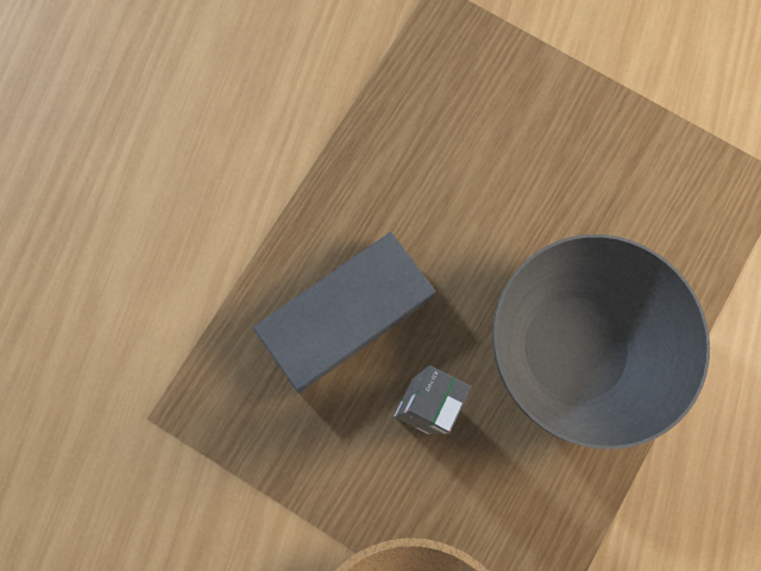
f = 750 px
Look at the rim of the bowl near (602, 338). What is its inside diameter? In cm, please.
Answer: 10.2
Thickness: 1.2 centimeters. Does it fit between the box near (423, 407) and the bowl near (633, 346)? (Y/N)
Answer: Y
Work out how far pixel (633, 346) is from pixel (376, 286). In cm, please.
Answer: 14.3
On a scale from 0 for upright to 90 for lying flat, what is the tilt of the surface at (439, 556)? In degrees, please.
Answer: 39
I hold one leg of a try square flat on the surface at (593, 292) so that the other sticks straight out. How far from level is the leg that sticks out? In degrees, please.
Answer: 49
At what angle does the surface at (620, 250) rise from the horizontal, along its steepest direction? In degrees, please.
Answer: 77
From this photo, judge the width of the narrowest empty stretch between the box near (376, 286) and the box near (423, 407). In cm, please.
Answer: 2.9
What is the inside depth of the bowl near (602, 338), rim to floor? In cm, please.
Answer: 4.1
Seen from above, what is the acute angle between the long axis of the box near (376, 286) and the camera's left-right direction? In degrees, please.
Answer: 36
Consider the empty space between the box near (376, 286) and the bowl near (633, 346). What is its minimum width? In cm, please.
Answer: 3.3
